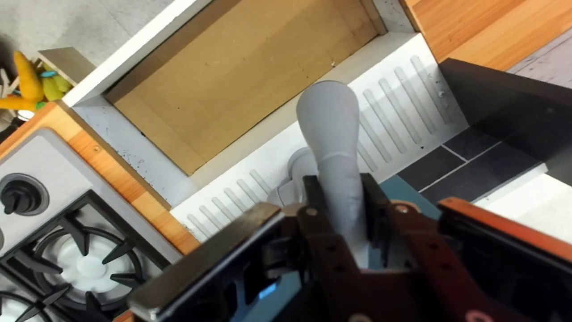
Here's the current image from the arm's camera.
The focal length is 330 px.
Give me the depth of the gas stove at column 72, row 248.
360 millimeters
